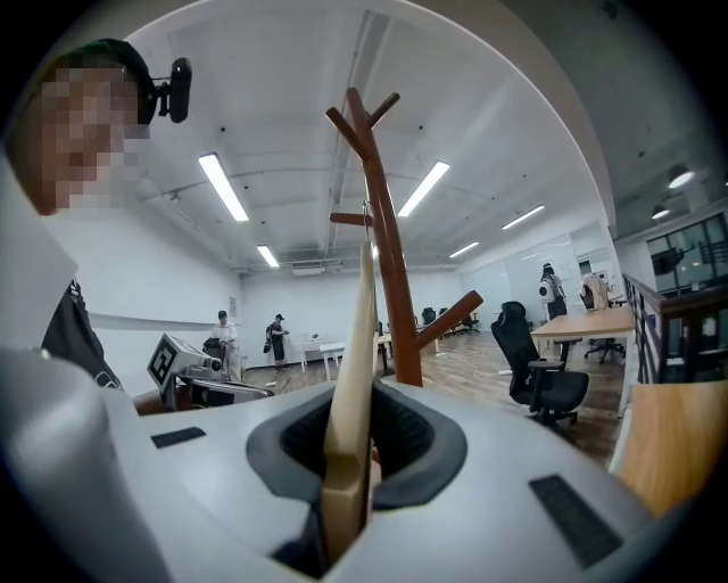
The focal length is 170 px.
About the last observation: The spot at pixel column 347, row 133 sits 0.20 m from the camera.
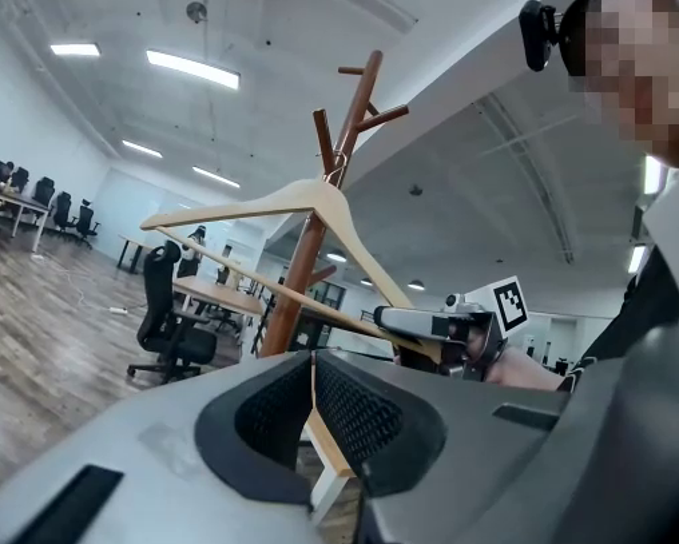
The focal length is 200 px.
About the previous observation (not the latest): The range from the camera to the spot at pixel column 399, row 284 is 0.21 m.
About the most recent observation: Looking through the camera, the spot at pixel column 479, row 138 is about 1.91 m away.
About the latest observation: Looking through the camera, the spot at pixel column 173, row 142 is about 3.69 m away.
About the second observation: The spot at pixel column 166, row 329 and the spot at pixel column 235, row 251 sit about 4.31 m from each other.
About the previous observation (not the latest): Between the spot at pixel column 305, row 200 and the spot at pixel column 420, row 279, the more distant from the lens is the spot at pixel column 420, row 279.
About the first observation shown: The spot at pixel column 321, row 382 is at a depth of 3.18 m.
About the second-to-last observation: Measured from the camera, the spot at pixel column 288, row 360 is 4.59 m away.
